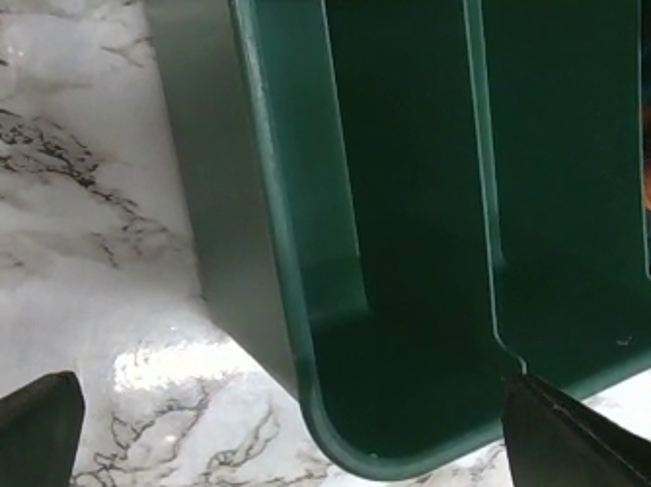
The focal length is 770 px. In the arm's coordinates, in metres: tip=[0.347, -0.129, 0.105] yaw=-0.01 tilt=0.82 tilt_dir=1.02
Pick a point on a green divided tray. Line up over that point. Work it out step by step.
Green divided tray: at (394, 4)
Going straight down, the gripper lands at: (152, 307)
Gap right in the image: about 0.053 m
Gap up in the image: about 0.083 m
Image right, in the arm's axes = (cos(yaw), sin(yaw)) = (cos(-0.01), sin(-0.01)) = (1.000, -0.010)
Image up, in the arm's axes = (-sin(yaw), cos(yaw)) = (0.010, 1.000)
Move = gap right * image right + gap up * image up = 0.053 * (1.000, -0.010) + 0.083 * (0.010, 1.000) = (0.054, 0.082) m
New position = tip + move = (0.347, -0.129) + (0.054, 0.082) = (0.401, -0.047) m
Length of the move = sqrt(0.054^2 + 0.082^2) = 0.098 m
Lined up before moving (within 0.02 m)? 0.098 >= 0.02, so no
